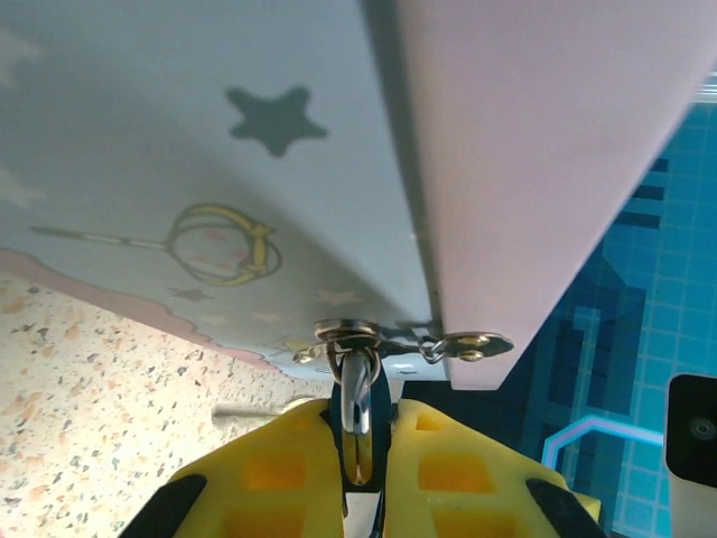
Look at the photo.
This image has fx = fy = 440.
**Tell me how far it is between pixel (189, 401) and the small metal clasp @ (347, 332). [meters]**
The distance is about 0.100 m.

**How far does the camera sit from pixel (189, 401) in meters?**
I'd say 0.155 m.

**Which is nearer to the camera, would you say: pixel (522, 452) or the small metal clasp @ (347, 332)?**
Should be the small metal clasp @ (347, 332).

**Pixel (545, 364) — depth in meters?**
About 0.618 m from the camera.

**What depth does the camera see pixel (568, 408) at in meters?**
Roughly 0.598 m.

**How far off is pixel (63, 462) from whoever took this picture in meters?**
Its depth is about 0.110 m.

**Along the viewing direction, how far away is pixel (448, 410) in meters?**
Looks like 0.638 m.

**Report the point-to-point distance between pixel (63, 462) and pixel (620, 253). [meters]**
It comes to 0.684 m.

